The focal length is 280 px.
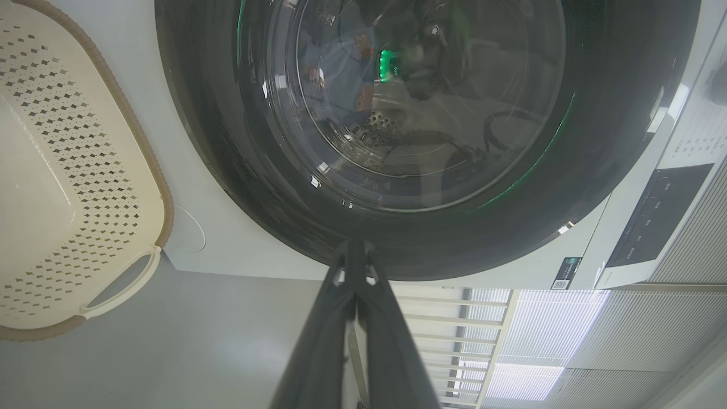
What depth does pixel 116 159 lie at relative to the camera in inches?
13.50

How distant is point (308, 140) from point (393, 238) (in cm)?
16.2

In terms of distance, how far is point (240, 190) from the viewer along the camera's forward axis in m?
0.330

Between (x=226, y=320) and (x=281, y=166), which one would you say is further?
(x=226, y=320)

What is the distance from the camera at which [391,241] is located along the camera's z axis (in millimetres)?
359

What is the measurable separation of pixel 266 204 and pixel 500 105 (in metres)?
0.285

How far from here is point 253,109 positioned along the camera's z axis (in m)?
0.291

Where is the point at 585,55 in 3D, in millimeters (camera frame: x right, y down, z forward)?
(191, -123, 232)

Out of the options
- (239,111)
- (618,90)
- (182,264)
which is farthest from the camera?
(182,264)

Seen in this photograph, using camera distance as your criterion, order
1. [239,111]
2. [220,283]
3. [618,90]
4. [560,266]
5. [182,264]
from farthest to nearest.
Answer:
[220,283] → [182,264] → [560,266] → [239,111] → [618,90]

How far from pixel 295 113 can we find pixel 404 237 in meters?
0.200

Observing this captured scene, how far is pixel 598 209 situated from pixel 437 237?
0.611ft

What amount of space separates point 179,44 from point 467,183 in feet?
1.085

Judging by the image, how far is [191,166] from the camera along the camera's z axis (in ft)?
1.200

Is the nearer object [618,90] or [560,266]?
[618,90]

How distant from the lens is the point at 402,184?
1.161 ft

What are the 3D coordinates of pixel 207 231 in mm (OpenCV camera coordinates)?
(-246, 54, 434)

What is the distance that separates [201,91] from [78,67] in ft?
0.478

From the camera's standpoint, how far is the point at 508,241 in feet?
1.063

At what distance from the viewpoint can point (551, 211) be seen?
29.4 cm

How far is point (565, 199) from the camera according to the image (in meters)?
0.283

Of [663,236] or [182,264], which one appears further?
[182,264]

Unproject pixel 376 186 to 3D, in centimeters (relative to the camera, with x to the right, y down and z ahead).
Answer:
(1.7, -1.4, 35.7)
